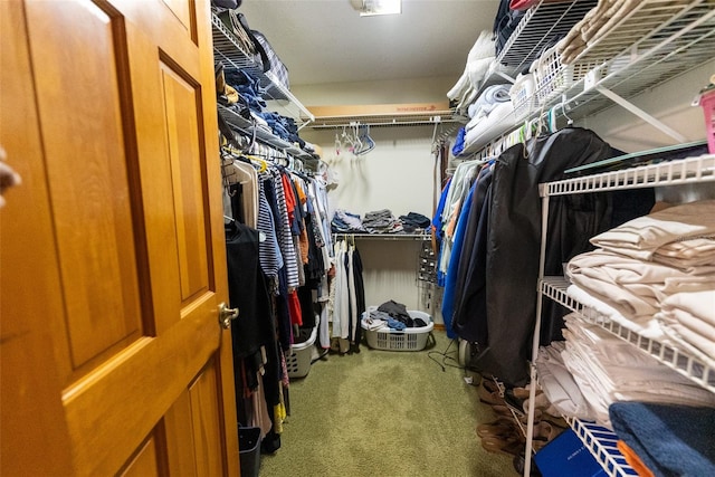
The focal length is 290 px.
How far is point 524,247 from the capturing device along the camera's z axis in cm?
102

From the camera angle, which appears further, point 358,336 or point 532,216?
point 358,336

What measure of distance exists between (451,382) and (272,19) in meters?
2.68

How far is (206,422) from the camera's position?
815 mm

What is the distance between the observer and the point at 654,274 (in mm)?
575

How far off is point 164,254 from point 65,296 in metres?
0.21

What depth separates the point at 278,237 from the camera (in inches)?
59.5

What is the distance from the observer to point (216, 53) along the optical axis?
136cm

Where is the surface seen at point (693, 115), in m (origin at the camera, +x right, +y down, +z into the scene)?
(1.02, -0.37, 0.87)

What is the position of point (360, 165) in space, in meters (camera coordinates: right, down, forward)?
(0.03, -0.71, 2.79)

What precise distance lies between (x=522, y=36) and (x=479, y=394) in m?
1.98

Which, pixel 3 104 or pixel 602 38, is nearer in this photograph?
pixel 3 104

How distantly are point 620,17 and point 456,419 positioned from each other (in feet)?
6.09

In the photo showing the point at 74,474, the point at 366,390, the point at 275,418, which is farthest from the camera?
the point at 366,390

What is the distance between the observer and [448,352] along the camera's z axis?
94.1 inches

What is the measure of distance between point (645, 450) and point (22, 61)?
1123 mm

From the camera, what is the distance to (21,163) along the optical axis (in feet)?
1.12

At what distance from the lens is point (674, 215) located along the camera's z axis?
0.65 meters

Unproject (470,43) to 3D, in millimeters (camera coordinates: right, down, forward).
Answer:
(822, -1417, 2074)

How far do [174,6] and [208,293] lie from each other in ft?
2.36

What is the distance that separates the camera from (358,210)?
289cm

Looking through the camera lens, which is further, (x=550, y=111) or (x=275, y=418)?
(x=275, y=418)

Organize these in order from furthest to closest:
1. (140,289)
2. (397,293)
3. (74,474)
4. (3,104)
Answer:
(397,293) > (140,289) > (74,474) > (3,104)
